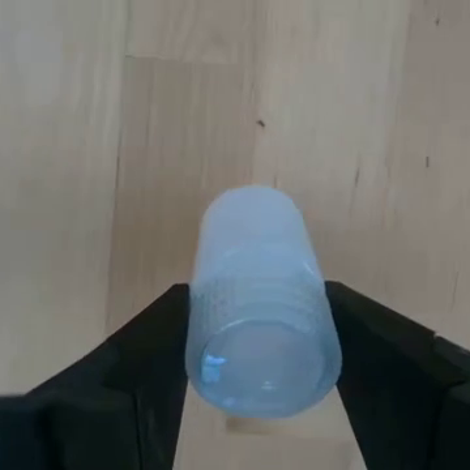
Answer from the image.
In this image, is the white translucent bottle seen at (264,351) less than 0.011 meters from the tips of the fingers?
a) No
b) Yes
a
